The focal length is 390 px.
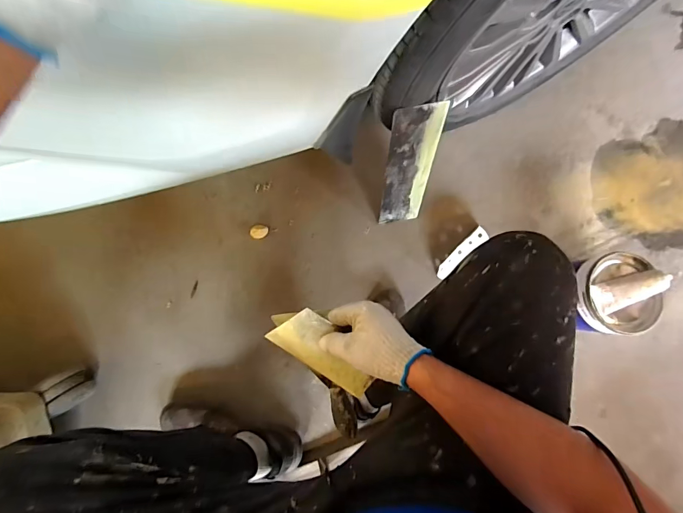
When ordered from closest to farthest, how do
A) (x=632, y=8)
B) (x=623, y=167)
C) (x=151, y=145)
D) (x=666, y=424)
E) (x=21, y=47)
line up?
(x=21, y=47) → (x=151, y=145) → (x=632, y=8) → (x=666, y=424) → (x=623, y=167)

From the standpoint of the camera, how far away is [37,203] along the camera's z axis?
0.459 m

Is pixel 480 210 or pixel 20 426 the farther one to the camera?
pixel 480 210

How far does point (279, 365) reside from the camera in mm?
807

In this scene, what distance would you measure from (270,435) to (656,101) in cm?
113.6

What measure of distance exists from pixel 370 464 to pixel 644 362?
0.719 metres

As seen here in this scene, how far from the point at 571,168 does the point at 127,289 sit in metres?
0.999

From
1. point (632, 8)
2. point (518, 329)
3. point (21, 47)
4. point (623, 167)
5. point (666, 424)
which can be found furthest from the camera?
point (623, 167)

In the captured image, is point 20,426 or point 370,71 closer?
point 370,71

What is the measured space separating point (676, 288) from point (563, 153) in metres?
0.383

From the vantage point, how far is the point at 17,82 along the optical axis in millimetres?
198

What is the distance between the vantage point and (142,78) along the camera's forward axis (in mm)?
347

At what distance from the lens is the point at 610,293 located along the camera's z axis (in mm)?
689

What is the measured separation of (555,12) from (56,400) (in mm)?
1050

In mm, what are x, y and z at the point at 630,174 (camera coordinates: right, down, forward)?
(664, -188, 900)

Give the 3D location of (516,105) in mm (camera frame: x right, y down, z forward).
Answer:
(406, -351, 908)

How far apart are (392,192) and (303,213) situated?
0.204 meters

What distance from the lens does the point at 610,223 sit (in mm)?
882

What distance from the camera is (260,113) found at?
49.4 cm

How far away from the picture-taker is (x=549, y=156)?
881mm

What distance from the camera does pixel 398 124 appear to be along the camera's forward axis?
60.4 centimetres

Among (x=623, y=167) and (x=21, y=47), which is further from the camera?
(x=623, y=167)

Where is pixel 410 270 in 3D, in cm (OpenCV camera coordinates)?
(14.9, 3.0, 84.2)
